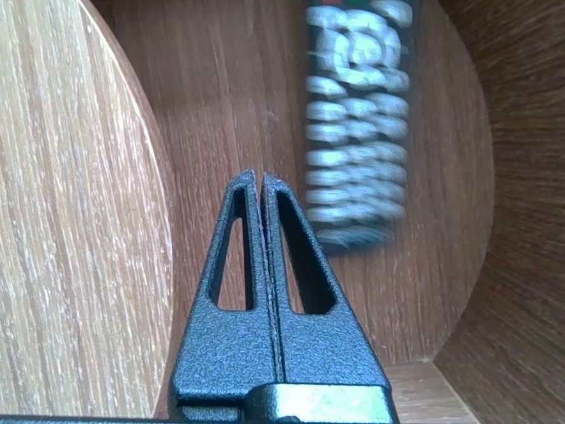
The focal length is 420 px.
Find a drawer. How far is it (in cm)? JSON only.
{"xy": [224, 78], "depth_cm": 25.6}
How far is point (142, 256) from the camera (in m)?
0.162
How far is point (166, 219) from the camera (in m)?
0.159
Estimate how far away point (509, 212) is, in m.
0.230
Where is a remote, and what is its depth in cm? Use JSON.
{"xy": [358, 110], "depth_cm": 22.8}
